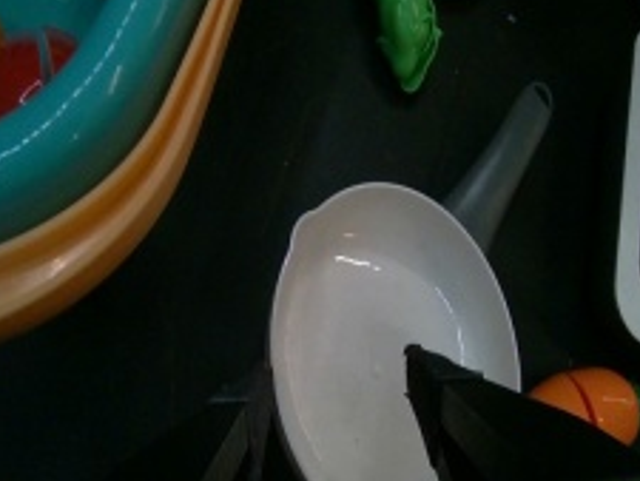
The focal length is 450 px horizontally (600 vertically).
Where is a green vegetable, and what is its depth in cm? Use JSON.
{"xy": [405, 9], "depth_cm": 25.2}
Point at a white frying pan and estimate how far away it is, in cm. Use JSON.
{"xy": [379, 323], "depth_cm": 23.0}
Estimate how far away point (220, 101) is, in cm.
23.8
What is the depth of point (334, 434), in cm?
21.4
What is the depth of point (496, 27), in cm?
29.5
